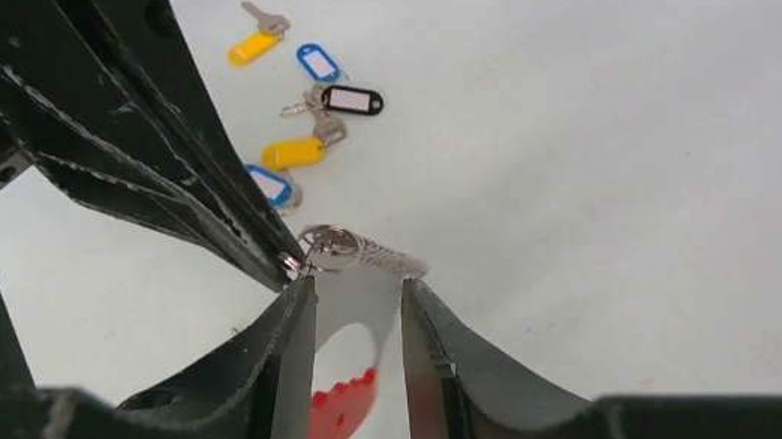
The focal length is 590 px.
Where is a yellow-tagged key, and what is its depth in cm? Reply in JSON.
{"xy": [283, 155], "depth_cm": 43.7}
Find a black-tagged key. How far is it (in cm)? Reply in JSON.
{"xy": [349, 101], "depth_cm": 45.4}
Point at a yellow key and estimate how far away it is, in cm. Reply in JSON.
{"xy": [259, 42], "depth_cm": 49.1}
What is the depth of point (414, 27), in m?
0.494
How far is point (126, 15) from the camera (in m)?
0.137
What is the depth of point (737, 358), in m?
0.358
